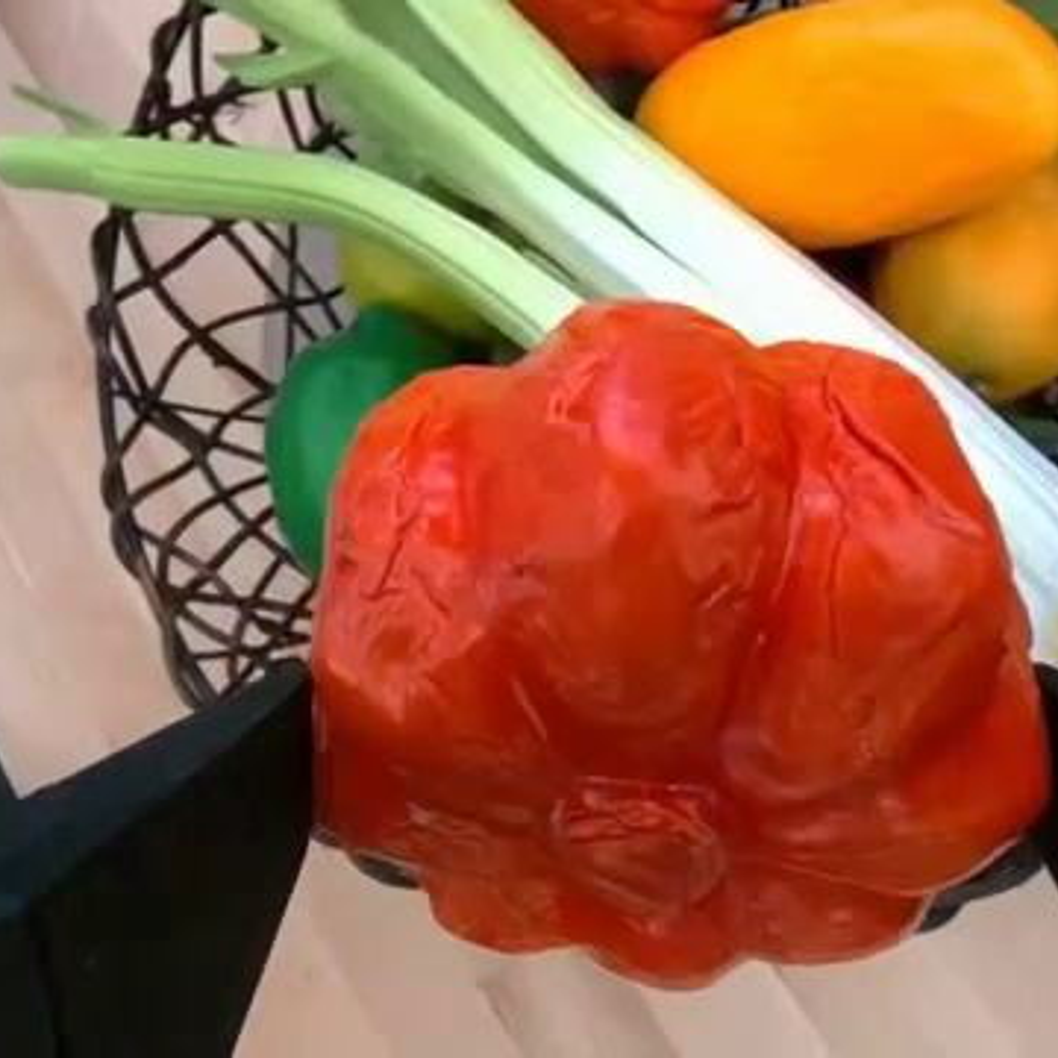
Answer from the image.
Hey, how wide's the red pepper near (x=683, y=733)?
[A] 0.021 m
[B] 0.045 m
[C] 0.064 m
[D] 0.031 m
C
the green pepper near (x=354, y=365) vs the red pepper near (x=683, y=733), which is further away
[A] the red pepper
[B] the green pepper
B
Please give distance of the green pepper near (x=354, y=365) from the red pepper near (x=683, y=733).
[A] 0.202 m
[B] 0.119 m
A
